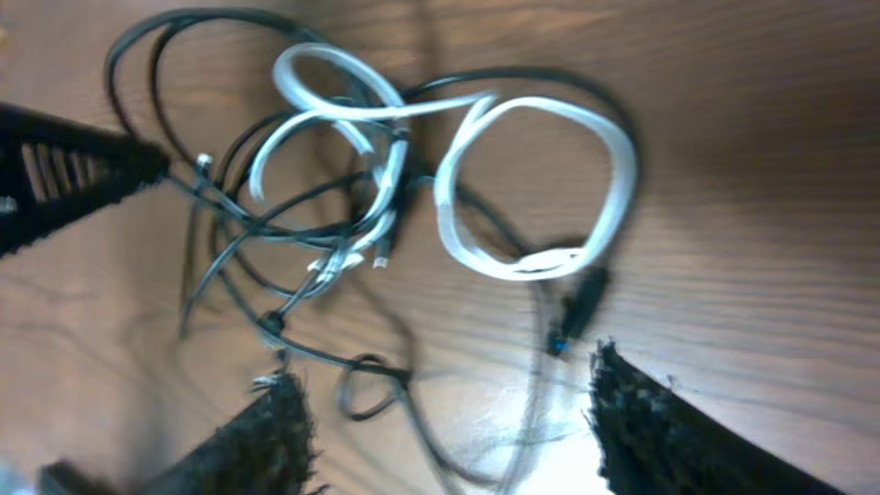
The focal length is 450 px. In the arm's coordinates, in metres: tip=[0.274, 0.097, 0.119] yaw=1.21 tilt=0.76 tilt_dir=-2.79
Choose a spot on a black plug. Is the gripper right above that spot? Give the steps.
Black plug: at (582, 304)
Going straight down, the gripper lands at: (586, 352)
Gap right in the image: about -0.001 m
Gap up in the image: about 0.022 m
Image right, in the arm's axes = (cos(yaw), sin(yaw)) = (cos(1.21), sin(1.21)) = (0.353, 0.936)
Image up, in the arm's axes = (-sin(yaw), cos(yaw)) = (-0.936, 0.353)
Move = gap right * image right + gap up * image up = -0.001 * (0.353, 0.936) + 0.022 * (-0.936, 0.353) = (-0.021, 0.007) m
Target = tip + move = (0.274, 0.097) + (-0.021, 0.007) = (0.253, 0.104) m
Distance to move = sqrt((-0.021)^2 + 0.007^2) = 0.022 m
Lined up (within 0.02 m)? 0.022 >= 0.02, so no
